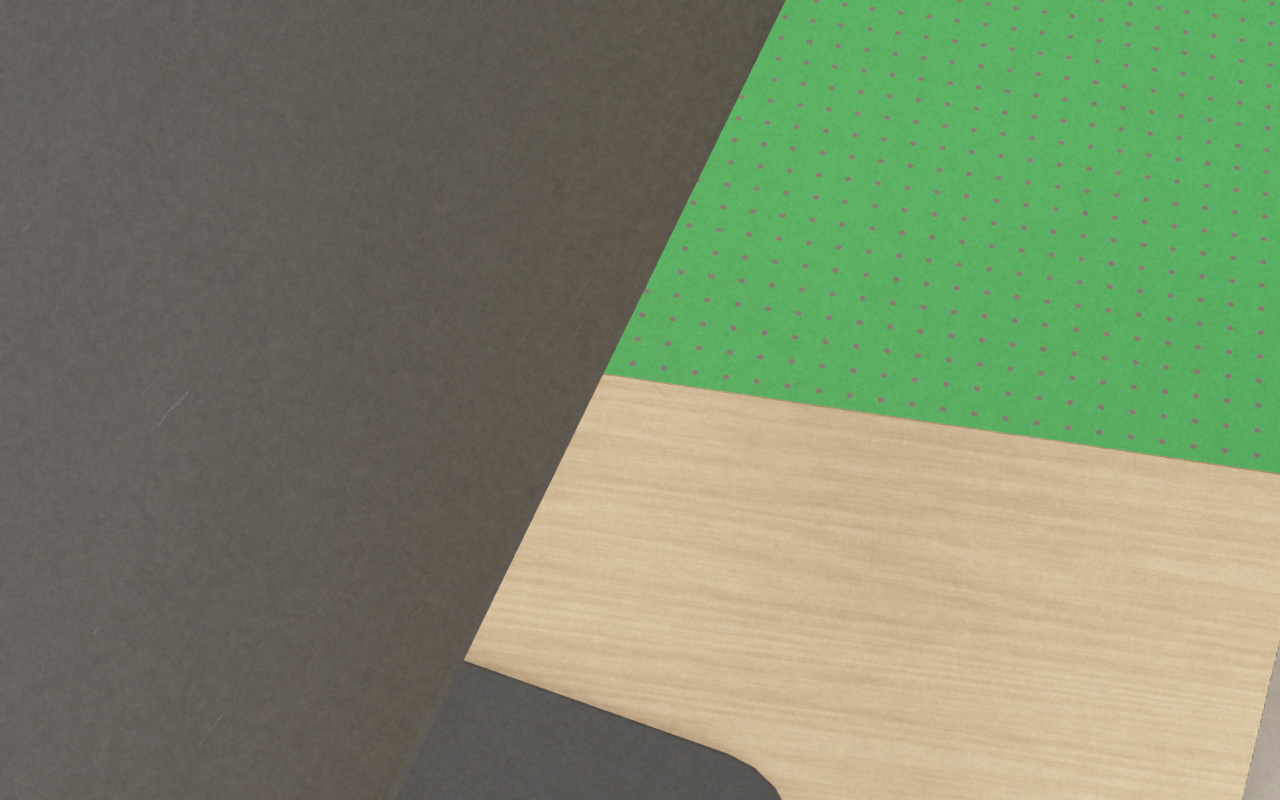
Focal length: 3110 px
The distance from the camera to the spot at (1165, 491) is 0.88 metres.
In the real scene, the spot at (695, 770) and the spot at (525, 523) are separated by 0.10 metres, point to point.
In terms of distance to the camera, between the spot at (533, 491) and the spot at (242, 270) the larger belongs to the spot at (533, 491).
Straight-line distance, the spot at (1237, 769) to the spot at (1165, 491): 0.09 metres.
